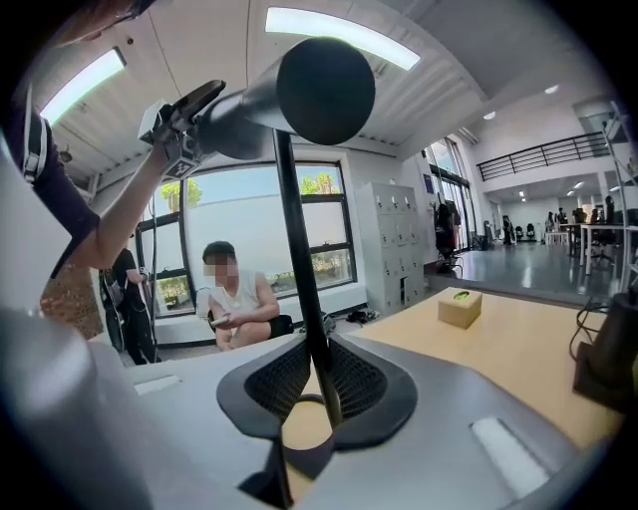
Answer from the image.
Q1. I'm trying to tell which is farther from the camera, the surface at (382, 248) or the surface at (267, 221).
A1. The surface at (267, 221) sits farther back.

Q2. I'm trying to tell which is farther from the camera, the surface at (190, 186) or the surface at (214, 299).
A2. The surface at (190, 186) sits farther back.

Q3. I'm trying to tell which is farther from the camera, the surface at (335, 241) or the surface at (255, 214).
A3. The surface at (335, 241) sits farther back.

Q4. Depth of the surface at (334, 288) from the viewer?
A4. Depth: 7.8 ft.

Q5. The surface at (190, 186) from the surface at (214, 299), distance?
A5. About 6.8 ft apart.

